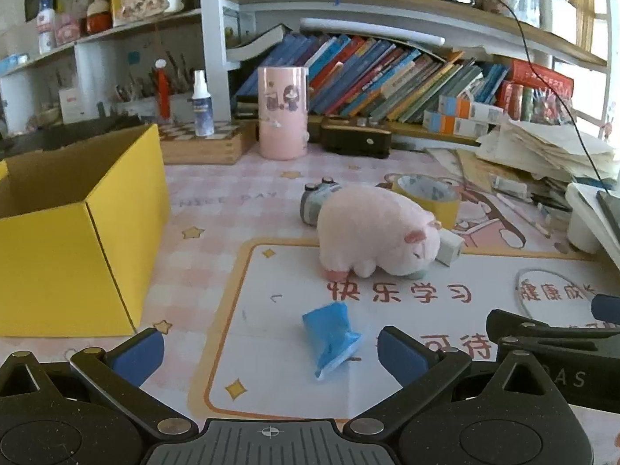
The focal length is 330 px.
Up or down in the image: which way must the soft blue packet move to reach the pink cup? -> up
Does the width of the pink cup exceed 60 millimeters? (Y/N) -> Y
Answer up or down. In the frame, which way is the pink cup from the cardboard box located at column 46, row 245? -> up
